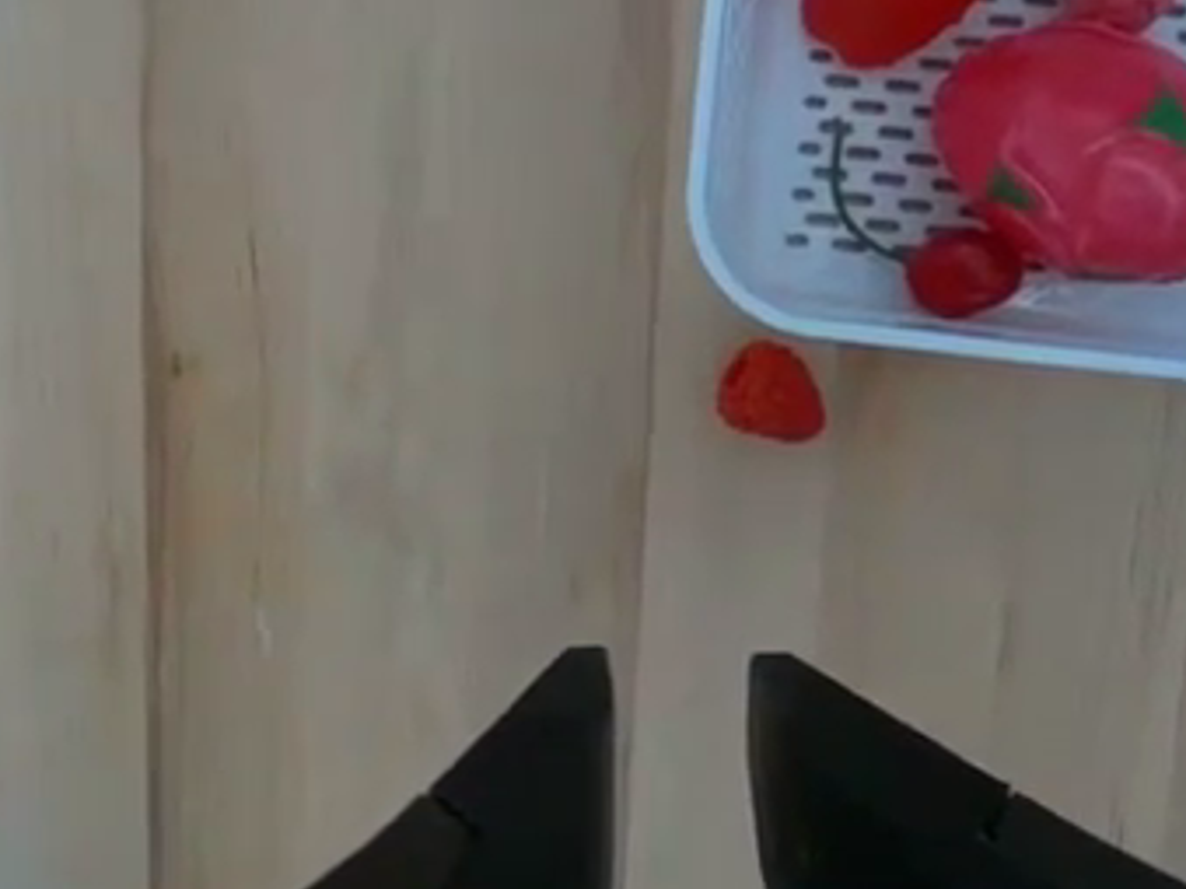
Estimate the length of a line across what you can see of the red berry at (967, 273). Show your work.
Real size: about 2.6 cm
Edge pixels: (907, 273), (1023, 273)
Size in the image = 1023 - 907 = 116 px
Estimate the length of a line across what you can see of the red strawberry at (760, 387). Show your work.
Real size: about 2.5 cm
Edge pixels: (721, 379), (820, 401)
Size in the image = sqrt((820 - 721)^2 + (401 - 379)^2) = 101 px
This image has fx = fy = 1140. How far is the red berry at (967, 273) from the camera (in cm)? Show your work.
Distance from the camera = focal length * real size / size in the image = 1140 * 2.6 / 116 = 25.6 cm
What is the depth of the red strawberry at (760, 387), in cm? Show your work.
Distance from the camera = focal length * real size / size in the image = 1140 * 2.5 / 101 = 28.2 cm
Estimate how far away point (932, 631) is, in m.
0.295
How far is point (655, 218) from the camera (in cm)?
28.8
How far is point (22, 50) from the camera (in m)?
0.300
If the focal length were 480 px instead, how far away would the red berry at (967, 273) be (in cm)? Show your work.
Distance from the camera = focal length * real size / size in the image = 480 * 2.6 / 116 = 10.8 cm
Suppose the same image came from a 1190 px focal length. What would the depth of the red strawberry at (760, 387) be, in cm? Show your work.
Distance from the camera = focal length * real size / size in the image = 1190 * 2.5 / 101 = 29.5 cm
